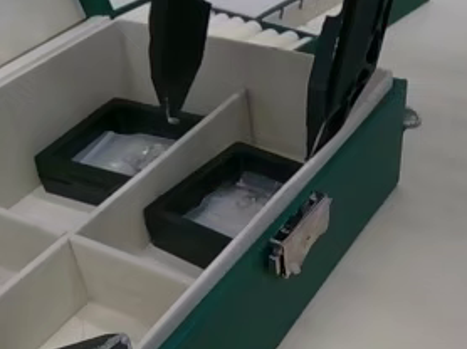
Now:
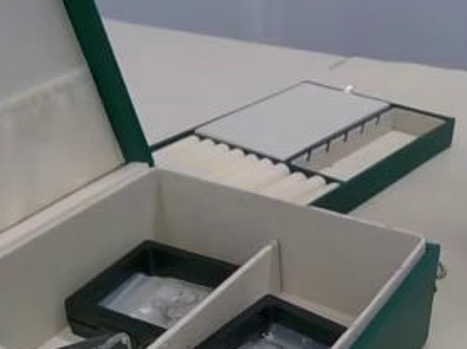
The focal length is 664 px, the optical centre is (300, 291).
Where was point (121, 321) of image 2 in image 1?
[93, 173]
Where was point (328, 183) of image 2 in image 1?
[301, 38]
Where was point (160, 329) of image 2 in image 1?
[130, 176]
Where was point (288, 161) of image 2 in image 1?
[259, 19]
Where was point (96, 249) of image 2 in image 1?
[62, 104]
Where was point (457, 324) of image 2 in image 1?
[431, 168]
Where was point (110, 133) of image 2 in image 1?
out of view
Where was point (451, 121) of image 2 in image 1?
out of view
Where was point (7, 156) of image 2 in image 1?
out of view
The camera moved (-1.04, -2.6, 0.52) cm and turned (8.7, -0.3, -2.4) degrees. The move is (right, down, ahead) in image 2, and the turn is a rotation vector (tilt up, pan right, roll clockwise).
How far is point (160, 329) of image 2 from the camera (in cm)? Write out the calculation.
Same point in image 1: (130, 176)
Lens distortion: small
Without the rotation = (130, 176) rotated by (-8.7, 0.3, 2.4) degrees = (139, 271)
Disparity in y = 271 - 329 = -58 px
Pixels from centre = 271 - 291 = -20 px
Depth = (focal length · move down - pixels from centre · move ahead) / disparity = (664 · (-2.6) - (-20) · 0.52) / (-58) = (-1726.4 - (-10.4)) / (-58) = -1716 / (-58) = 29.6 cm
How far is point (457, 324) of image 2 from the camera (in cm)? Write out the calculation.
Same point in image 1: (431, 168)
Lens distortion: small
Without the rotation = (431, 168) rotated by (-8.7, 0.3, 2.4) degrees = (435, 276)
Disparity in y = 276 - 324 = -48 px
Pixels from centre = 276 - 291 = -15 px
Depth = (focal length · move down - pixels from centre · move ahead) / disparity = (664 · (-2.6) - (-15) · 0.52) / (-48) = (-1726.4 - (-7.8)) / (-48) = -1718.6 / (-48) = 35.8 cm
